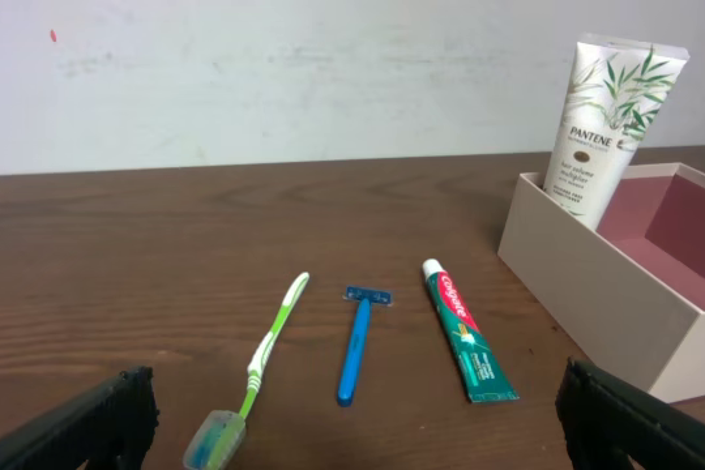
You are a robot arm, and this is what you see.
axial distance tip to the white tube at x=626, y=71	24.3 cm
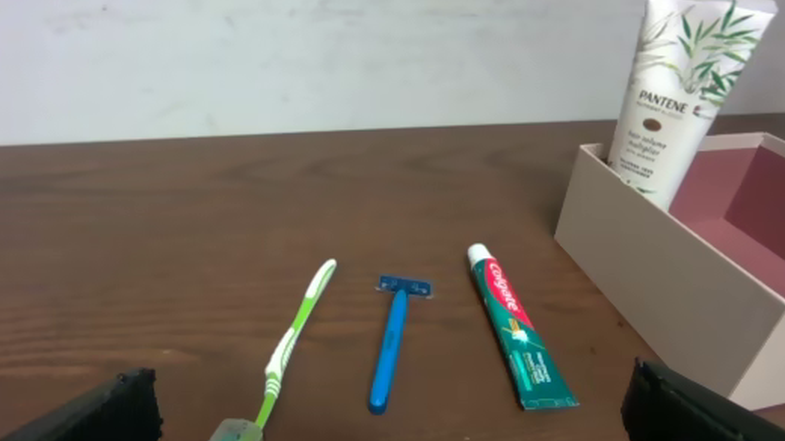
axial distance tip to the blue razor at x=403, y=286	23.5 cm
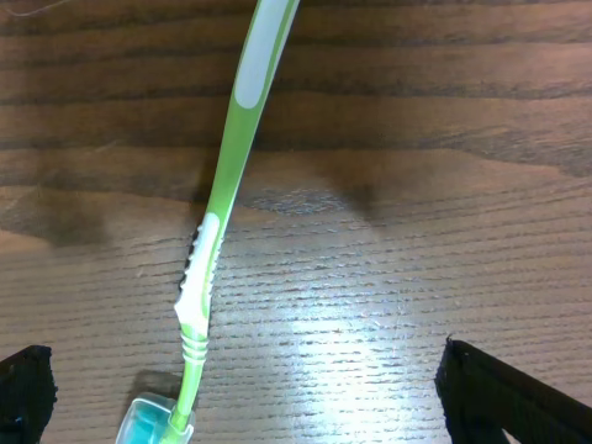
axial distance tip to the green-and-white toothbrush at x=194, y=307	2.7 cm
